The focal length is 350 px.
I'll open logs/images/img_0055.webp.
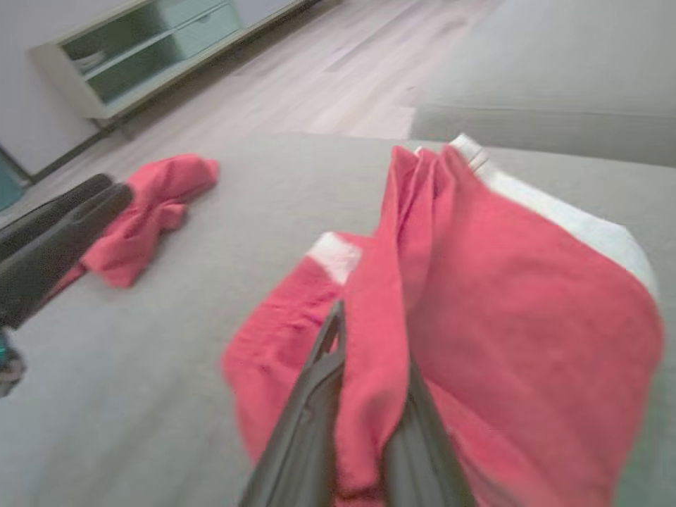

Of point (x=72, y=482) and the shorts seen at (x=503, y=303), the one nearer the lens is the shorts seen at (x=503, y=303).
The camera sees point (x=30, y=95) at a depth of 1786 mm.
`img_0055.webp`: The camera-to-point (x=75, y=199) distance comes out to 202 mm.
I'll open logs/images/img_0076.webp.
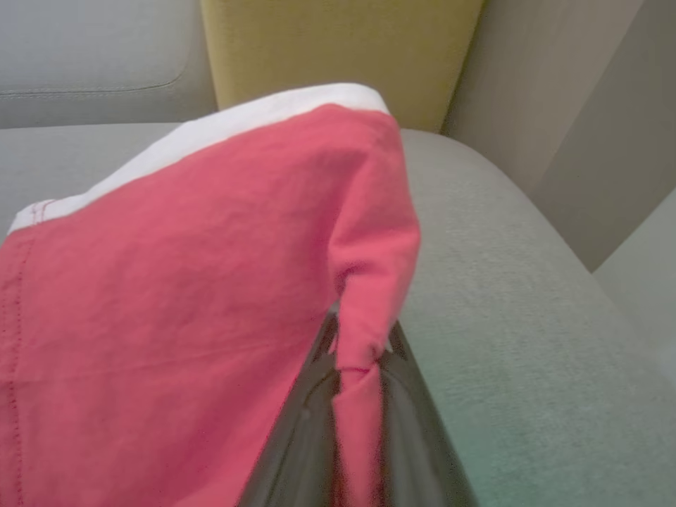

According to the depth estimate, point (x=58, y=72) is 426 mm from the camera.
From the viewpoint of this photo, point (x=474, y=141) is 454 mm away.
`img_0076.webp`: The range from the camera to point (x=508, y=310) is 208 mm.
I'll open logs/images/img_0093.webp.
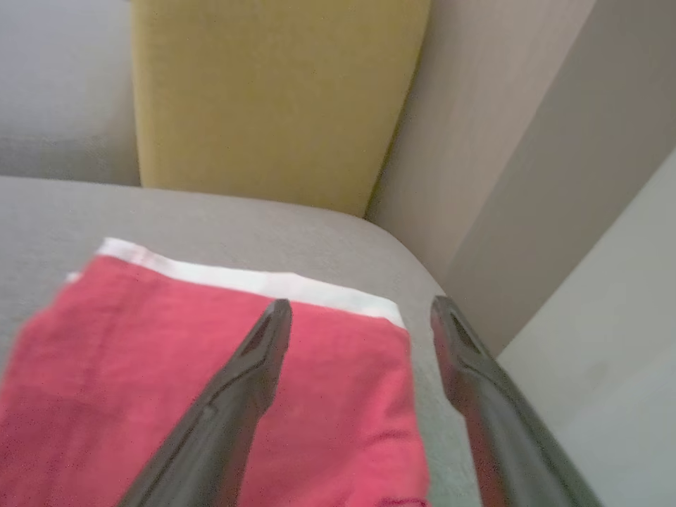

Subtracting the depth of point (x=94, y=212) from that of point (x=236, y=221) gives 51 mm.
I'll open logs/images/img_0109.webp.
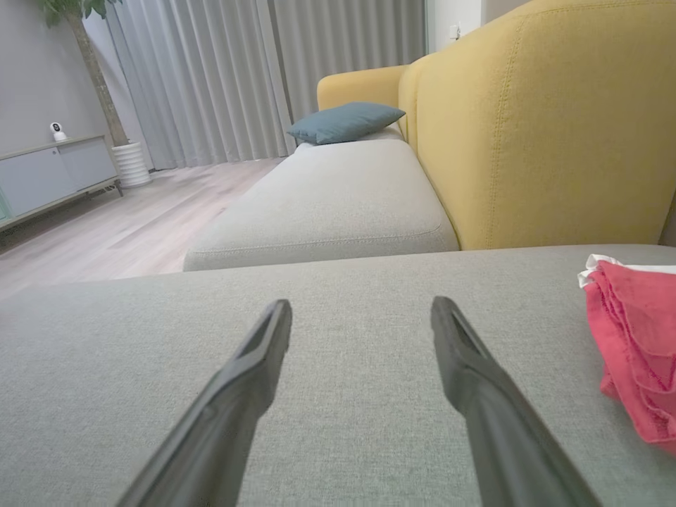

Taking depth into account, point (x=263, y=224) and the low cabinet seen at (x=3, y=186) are 2266 mm apart.
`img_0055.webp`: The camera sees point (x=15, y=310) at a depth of 145 mm.
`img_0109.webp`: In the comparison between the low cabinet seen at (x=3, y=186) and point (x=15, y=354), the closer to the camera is point (x=15, y=354).
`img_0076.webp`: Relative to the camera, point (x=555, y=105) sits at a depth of 334 mm.
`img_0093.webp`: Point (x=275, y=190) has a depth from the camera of 441 mm.
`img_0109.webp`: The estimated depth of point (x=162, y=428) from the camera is 249 mm.
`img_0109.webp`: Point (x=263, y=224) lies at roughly 723 mm from the camera.
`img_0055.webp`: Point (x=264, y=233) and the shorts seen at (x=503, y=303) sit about 238 mm from each other.
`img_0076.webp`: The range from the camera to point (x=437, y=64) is 423 mm.
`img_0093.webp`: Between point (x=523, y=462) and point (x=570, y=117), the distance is 341 mm.
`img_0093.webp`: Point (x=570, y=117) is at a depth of 303 mm.
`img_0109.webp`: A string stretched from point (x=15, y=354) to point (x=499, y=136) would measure 666 mm.
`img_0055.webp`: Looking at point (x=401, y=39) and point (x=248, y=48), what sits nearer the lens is point (x=401, y=39).
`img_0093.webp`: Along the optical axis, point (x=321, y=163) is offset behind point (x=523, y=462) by 382 mm.
